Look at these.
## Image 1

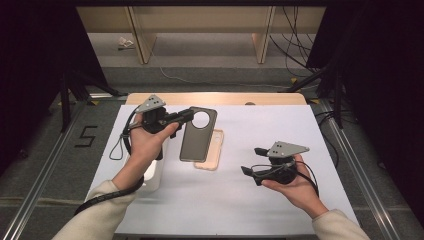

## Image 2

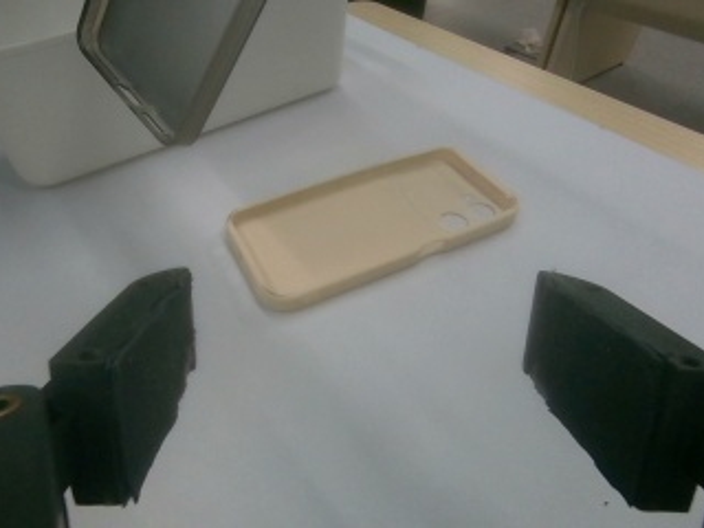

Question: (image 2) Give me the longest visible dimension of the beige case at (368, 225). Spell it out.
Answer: Seventeen centimetres.

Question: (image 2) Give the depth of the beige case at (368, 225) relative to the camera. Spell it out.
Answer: Twenty-nine centimetres.

